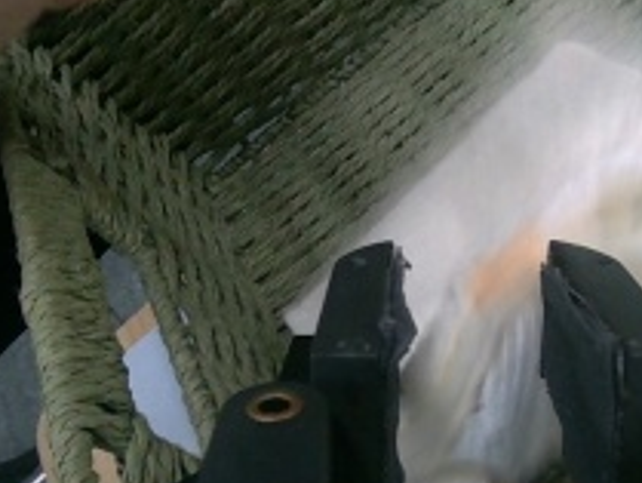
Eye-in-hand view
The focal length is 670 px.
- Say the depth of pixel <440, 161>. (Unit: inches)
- 9.8 in
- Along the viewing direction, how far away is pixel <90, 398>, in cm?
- 12.6 cm
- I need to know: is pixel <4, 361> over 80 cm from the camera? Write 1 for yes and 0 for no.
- 1
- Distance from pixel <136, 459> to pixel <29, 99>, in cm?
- 12.6 cm
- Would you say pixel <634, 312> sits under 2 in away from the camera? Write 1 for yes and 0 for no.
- 0
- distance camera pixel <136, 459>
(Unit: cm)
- 12.6 cm
